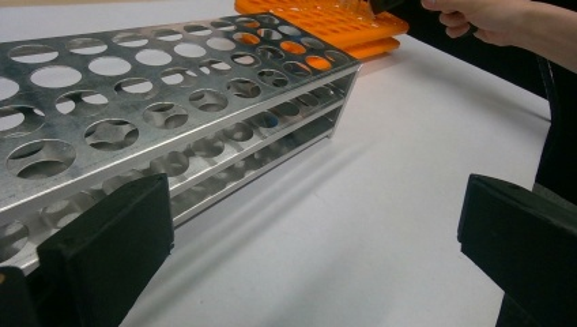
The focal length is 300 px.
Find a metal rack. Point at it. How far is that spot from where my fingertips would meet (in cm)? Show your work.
Where the fingertips would meet: at (313, 183), depth ~ 11.4 cm
Metal rack: at (198, 100), depth ~ 14.9 cm
Ahead = object depth - fingertip depth = 14.9 - 11.4 = 3.5 cm
Right of the fingertips ~ -5.5 cm
Down from the fingertips ~ -3.9 cm
Distance = sqrt(ahead**2 + right**2 + down**2) = sqrt(3.5**2 + (-5.5)**2 + (-3.9)**2) = 7.6 cm
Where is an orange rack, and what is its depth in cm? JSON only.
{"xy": [361, 33], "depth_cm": 36.0}
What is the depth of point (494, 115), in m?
0.39
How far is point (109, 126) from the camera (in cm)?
11.9
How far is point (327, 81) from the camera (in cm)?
19.9
